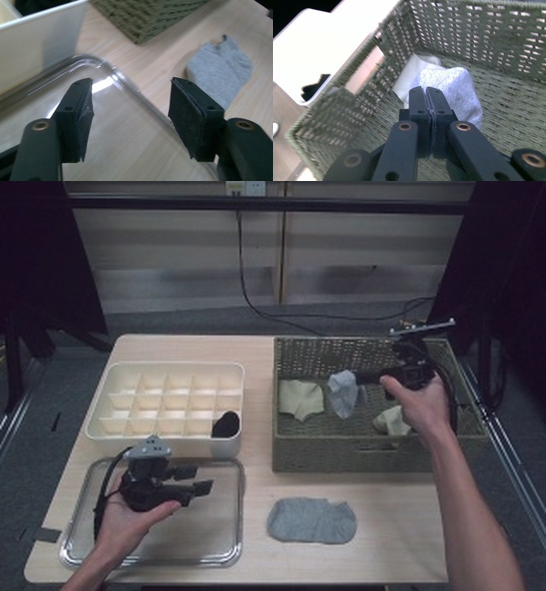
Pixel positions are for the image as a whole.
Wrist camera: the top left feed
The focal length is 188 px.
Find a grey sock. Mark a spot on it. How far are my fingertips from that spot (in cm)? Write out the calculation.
Where the fingertips would meet: at (129, 93), depth ≈ 11.4 cm
Grey sock: at (221, 70), depth ≈ 26.3 cm
Forward = object depth - fingertip depth = 26.3 - 11.4 = 14.9 cm
Right of the fingertips ≈ 14.3 cm
Down from the fingertips ≈ -2.3 cm
Straight-line distance = sqrt(forward^2 + right^2 + down^2) = sqrt(14.9^2 + 14.3^2 + (-2.3)^2) = 20.8 cm
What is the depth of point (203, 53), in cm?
26.1
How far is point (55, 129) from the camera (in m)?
0.067
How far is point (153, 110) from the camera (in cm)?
19.8
